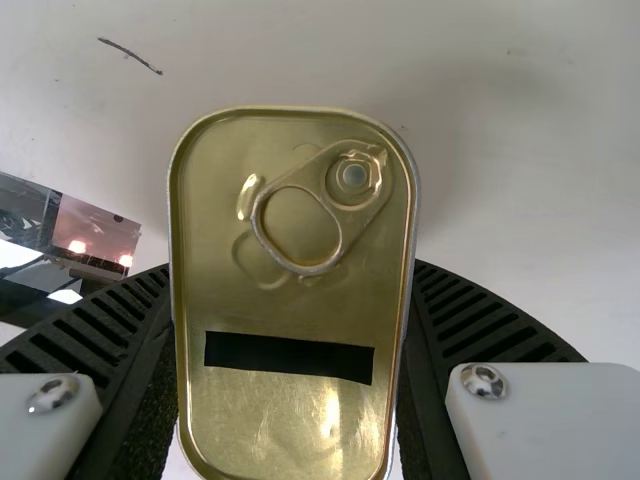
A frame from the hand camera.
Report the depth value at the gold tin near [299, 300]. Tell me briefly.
Maybe 9.4 centimetres.

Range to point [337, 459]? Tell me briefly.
About 9.9 centimetres.

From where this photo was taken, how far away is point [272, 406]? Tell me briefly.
It's 9.8 centimetres away.

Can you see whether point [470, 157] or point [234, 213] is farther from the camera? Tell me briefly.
Point [470, 157].

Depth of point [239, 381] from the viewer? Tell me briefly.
Depth: 9.8 centimetres.

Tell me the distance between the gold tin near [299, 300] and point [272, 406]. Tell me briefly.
Estimated: 2.9 centimetres.

